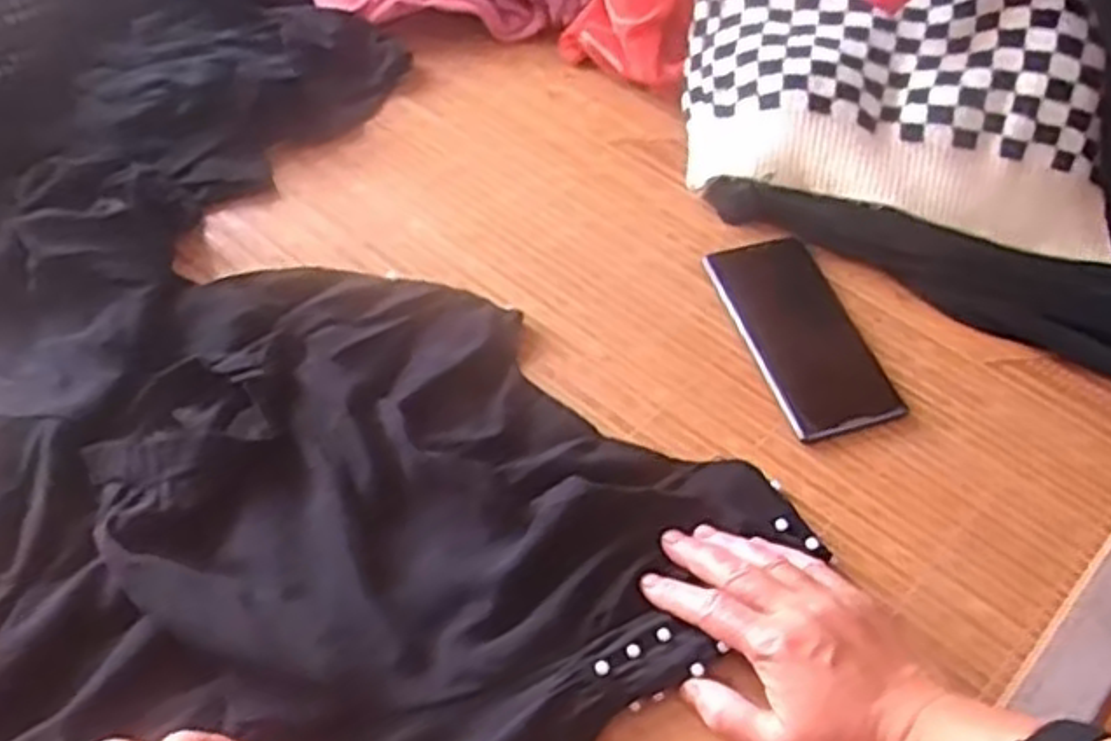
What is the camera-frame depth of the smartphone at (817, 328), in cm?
64.6
